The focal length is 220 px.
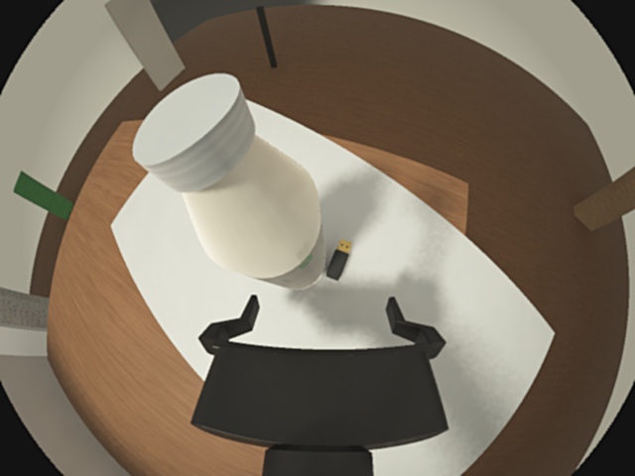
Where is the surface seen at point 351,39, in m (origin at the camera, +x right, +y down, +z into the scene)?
(0.384, -2.234, 1.680)

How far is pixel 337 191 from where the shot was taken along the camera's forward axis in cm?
22.6

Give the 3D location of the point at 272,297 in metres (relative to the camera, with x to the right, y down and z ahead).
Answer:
(-0.043, 0.057, 0.199)

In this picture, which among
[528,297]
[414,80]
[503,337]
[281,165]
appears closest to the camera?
[281,165]

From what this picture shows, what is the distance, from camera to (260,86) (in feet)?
4.755

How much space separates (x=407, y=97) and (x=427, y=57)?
1.045 m

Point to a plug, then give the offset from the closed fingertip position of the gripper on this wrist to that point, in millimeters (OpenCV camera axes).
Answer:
(338, 260), offset (16, -25, 54)

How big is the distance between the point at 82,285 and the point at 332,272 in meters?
0.443

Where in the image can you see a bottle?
(246, 201)

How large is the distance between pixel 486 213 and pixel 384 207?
1.247 metres

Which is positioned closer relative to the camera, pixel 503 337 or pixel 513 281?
pixel 503 337

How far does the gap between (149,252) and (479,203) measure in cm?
146.9

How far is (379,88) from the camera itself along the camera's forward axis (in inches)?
53.38

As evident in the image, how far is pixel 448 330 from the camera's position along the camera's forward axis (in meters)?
0.176

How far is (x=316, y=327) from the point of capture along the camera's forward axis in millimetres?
189

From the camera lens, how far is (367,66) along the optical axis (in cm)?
146.5

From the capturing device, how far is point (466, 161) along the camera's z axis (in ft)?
3.703

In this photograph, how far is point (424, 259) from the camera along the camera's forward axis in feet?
0.655

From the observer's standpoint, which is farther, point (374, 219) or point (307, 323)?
point (374, 219)
